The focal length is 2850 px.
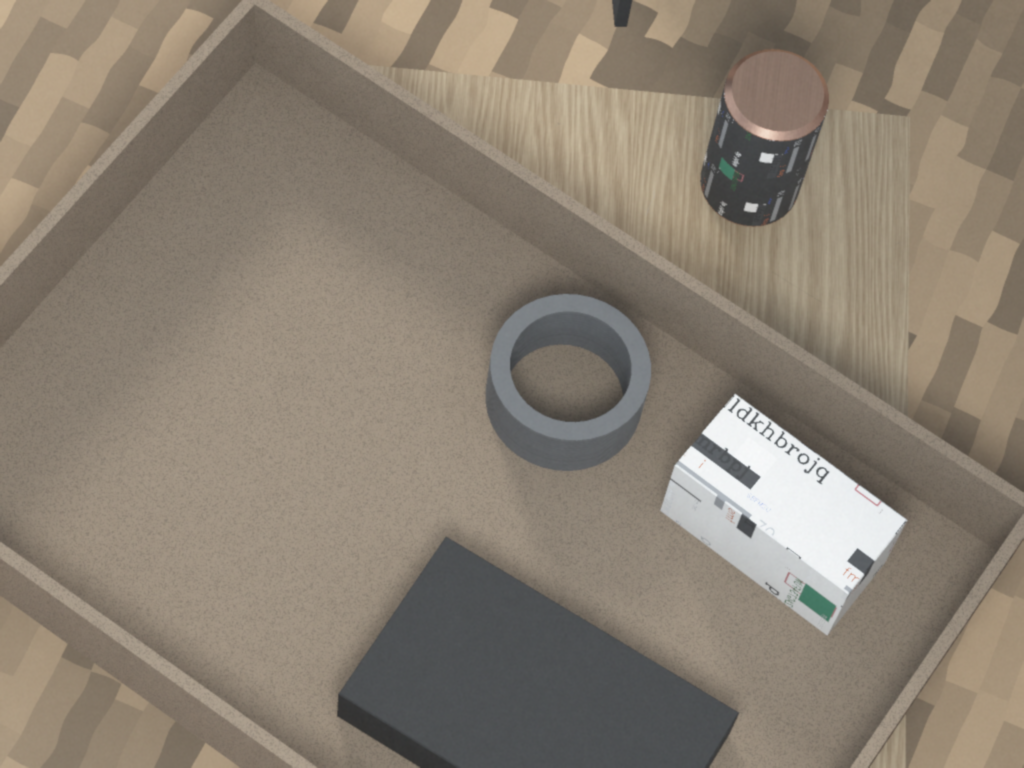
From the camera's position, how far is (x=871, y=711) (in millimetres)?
1739

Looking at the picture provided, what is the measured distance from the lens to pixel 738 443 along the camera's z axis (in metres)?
1.727

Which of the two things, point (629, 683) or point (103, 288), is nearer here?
point (629, 683)

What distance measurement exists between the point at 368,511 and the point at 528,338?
14.9 cm

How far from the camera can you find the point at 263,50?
1877 millimetres

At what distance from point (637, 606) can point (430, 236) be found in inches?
11.18

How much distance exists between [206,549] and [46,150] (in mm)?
301

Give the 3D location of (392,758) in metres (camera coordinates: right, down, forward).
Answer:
(-0.071, 0.224, 1.704)

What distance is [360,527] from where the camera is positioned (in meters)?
1.765

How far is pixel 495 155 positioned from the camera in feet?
5.906

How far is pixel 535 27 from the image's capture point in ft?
6.333

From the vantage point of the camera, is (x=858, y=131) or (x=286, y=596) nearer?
(x=286, y=596)

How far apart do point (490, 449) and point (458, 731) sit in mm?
205

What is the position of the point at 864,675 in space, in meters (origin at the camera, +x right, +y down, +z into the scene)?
(0.216, 0.179, 1.748)

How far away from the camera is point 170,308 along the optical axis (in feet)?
5.965

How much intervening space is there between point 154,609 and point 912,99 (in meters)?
0.620

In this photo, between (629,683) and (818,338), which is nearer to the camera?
(629,683)

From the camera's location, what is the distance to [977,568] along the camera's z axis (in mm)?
1784

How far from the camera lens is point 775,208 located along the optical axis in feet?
6.085

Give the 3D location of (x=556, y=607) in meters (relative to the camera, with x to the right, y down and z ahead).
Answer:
(0.027, 0.134, 1.706)

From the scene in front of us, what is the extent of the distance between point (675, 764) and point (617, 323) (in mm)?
285
